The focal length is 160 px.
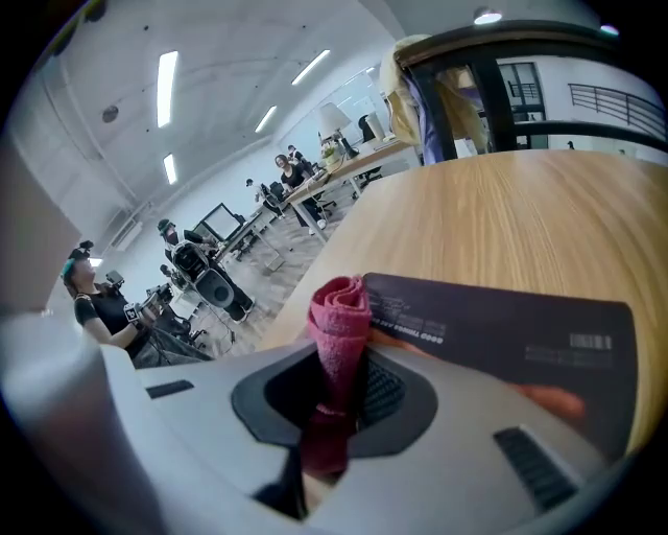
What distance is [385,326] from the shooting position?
0.114 meters

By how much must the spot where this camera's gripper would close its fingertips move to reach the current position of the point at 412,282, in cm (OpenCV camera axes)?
(7.0, -3.5, 2.2)

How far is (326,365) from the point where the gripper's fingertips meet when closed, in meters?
0.029

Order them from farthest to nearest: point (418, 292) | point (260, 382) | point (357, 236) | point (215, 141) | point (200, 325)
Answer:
point (215, 141) > point (200, 325) > point (357, 236) > point (418, 292) > point (260, 382)

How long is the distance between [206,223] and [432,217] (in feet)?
7.858

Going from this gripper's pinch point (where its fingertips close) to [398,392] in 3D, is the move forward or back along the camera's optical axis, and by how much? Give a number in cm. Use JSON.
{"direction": "back", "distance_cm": 5.0}

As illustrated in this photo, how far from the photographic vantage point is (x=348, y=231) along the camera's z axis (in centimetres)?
25.3

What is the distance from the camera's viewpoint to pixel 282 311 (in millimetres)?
199

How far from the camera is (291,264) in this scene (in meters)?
2.112

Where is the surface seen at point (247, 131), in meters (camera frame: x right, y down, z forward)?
(-3.036, -4.291, 3.824)

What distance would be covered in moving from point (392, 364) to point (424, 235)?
0.137 meters

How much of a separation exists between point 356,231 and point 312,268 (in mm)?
88

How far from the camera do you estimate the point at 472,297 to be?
0.299 ft

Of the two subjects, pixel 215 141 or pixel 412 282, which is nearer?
pixel 412 282

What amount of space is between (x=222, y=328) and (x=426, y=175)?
9.350 ft

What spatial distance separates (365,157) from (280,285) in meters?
1.698

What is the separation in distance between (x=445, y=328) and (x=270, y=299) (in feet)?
6.469

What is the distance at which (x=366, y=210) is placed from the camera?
272 millimetres

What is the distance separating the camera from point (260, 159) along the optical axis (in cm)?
443.9

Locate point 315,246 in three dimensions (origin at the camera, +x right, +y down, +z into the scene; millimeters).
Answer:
(-334, -212, 2127)

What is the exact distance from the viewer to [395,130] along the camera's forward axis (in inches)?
13.94

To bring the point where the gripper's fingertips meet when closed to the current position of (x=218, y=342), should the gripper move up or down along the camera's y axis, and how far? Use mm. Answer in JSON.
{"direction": "down", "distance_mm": 1115}

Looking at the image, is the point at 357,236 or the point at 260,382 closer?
the point at 260,382

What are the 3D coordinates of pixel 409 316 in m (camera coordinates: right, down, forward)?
(0.053, 0.042, 0.110)

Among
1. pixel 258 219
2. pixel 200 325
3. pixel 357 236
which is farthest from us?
pixel 200 325

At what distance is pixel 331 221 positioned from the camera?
2.399 meters

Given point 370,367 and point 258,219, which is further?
point 258,219
